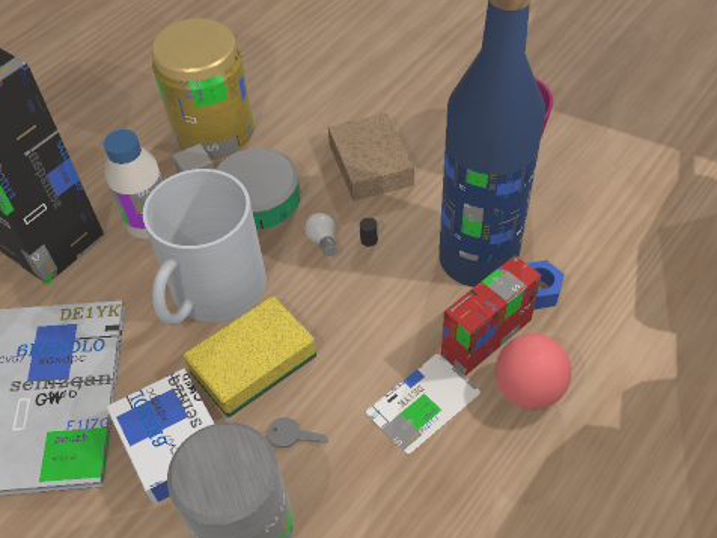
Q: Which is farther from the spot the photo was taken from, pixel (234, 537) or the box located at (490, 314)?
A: the box located at (490, 314)
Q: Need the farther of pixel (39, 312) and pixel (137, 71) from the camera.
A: pixel (137, 71)
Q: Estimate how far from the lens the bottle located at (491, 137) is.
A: 0.635 m
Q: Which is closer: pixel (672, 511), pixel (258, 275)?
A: pixel (672, 511)
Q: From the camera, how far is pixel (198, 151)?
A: 0.862 m
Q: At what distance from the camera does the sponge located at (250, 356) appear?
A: 0.714 m
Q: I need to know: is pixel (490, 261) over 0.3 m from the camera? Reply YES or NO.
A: YES
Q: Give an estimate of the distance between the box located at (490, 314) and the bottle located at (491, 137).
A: 0.143 m
